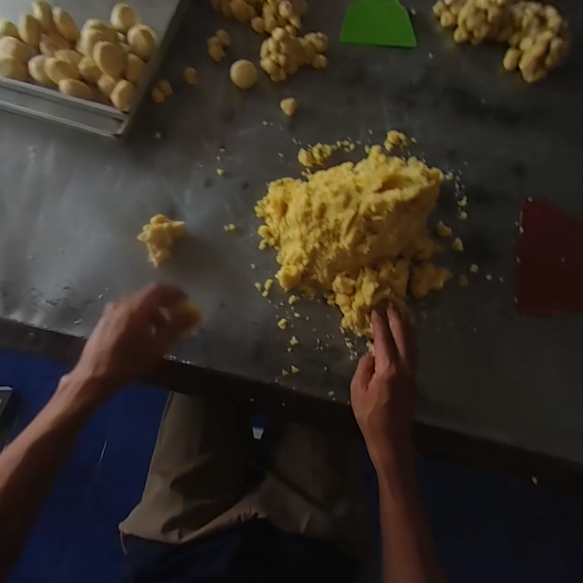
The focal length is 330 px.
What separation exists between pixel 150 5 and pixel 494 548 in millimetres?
1553

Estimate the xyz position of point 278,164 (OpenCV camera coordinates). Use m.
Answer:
(-0.022, -0.192, 0.504)

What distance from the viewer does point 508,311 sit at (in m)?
0.468

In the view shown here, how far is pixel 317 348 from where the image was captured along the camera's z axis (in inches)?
17.49

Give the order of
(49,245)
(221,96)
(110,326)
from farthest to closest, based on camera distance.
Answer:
1. (221,96)
2. (49,245)
3. (110,326)

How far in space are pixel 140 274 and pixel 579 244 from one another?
1.993 ft

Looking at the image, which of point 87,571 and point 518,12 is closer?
point 518,12

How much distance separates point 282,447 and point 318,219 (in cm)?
35.2

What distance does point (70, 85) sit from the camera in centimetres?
46.6

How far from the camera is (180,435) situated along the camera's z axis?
1.624ft

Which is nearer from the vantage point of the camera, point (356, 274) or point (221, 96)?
point (356, 274)

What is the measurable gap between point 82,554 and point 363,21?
146.7 cm

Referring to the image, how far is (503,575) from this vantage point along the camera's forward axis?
39.22 inches

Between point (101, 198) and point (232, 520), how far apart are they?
0.487 m

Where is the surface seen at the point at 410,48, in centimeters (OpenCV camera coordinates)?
(19.3, -39.9, 55.9)

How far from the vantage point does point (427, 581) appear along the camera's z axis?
1.140 ft

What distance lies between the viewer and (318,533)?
0.437 m

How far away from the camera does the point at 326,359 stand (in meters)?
0.442

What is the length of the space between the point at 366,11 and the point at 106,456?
1304 mm

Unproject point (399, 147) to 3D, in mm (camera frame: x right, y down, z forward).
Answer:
(165, -224, 528)

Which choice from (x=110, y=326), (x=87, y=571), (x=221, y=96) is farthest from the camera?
(x=87, y=571)

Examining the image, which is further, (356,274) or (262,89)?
(262,89)

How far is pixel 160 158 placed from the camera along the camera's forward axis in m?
0.497
